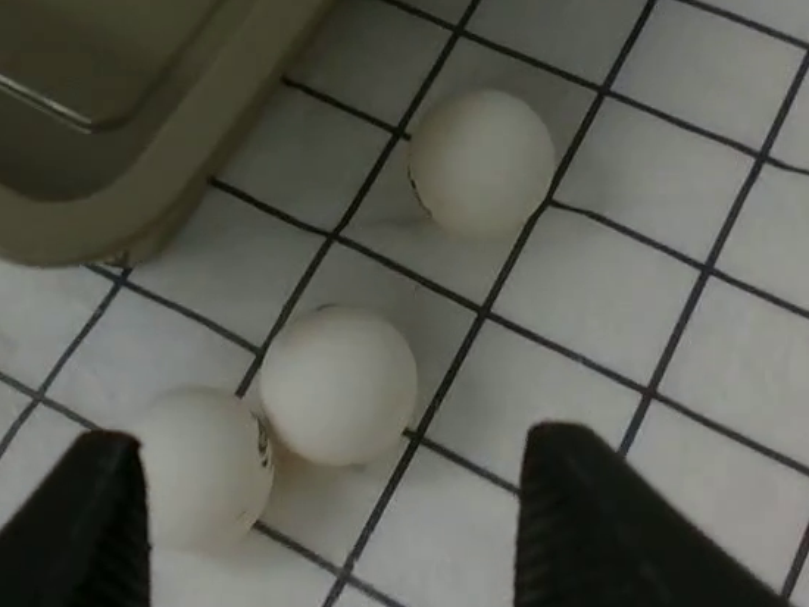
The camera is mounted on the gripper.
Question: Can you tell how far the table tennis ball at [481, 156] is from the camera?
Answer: ~14.3 in

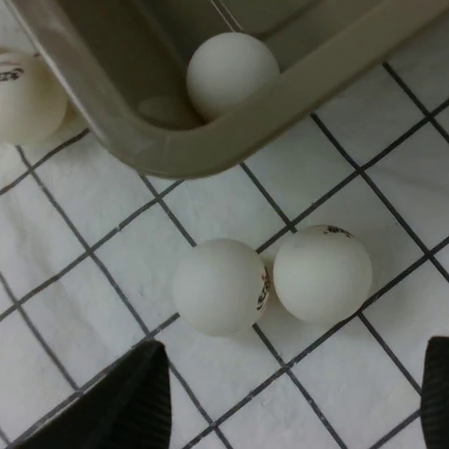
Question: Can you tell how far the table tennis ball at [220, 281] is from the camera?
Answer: ~8.7 in

